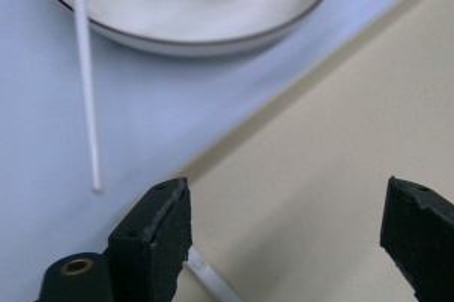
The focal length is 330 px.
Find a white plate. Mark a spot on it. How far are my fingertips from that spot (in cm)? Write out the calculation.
Where the fingertips would meet: at (286, 202), depth: about 11.4 cm
White plate: at (182, 27), depth: about 19.8 cm
Forward = object depth - fingertip depth = 19.8 - 11.4 = 8.4 cm
Right of the fingertips: about -5.6 cm
Down from the fingertips: about -10.1 cm
Total distance = sqrt(forward^2 + right^2 + down^2) = sqrt(8.4^2 + (-5.6)^2 + (-10.1)^2) = 14.3 cm
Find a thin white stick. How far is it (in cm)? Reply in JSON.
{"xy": [95, 173], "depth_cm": 16.2}
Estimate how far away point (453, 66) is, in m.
0.21
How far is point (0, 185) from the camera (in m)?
0.16
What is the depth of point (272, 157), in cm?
17.3
